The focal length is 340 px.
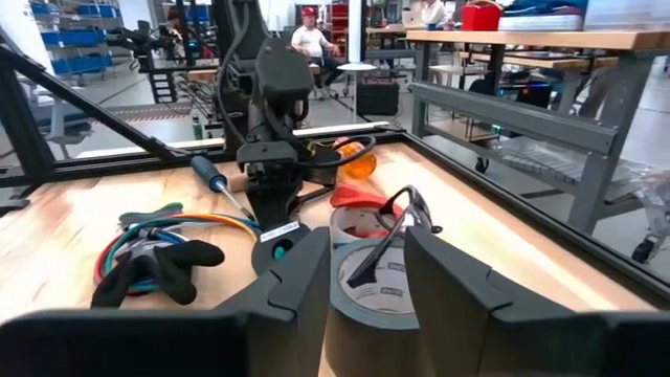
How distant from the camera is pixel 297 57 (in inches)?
15.63

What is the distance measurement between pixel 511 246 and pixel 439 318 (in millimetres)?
382

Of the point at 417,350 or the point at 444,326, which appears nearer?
the point at 444,326

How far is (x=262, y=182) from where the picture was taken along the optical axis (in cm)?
34.7

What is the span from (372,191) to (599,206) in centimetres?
109.4

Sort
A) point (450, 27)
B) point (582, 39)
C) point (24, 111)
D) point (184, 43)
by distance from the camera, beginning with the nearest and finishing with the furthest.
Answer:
point (24, 111)
point (582, 39)
point (450, 27)
point (184, 43)

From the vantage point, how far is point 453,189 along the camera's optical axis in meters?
0.557

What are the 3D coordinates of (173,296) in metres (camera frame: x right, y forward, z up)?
(-0.148, 0.313, -0.102)

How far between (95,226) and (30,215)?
130mm

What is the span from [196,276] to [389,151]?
0.489 m

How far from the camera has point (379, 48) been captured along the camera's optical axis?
15.348 ft

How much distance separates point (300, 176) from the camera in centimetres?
37.4

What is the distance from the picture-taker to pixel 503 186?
51.7 cm

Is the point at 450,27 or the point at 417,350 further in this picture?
the point at 450,27

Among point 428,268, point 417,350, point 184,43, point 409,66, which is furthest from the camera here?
point 409,66

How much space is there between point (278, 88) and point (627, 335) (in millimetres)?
362

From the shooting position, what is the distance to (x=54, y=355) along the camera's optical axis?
0.036m

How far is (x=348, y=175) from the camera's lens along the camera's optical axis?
0.617 metres

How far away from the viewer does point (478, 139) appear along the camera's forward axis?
185.0 cm

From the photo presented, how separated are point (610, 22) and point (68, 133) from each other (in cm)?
299.3

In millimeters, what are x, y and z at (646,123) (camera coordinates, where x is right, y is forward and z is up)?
(3059, 3290, 618)

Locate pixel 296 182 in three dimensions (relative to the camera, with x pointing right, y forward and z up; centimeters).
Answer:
(-4.0, 36.5, 0.4)

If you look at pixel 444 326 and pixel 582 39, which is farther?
pixel 582 39
